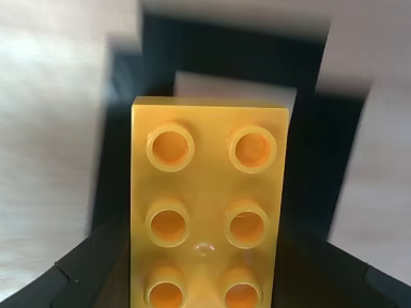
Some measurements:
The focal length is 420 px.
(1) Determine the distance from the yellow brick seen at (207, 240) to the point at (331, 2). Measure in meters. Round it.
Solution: 0.07 metres
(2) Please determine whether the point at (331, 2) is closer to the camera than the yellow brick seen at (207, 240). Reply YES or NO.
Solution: NO
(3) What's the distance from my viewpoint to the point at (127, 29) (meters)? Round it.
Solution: 0.11 metres
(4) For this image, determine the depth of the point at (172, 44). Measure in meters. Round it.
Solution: 0.12 metres
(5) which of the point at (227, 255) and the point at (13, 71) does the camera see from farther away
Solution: the point at (13, 71)
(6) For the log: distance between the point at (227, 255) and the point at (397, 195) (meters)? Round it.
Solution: 0.07 metres
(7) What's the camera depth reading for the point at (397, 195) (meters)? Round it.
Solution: 0.13 metres
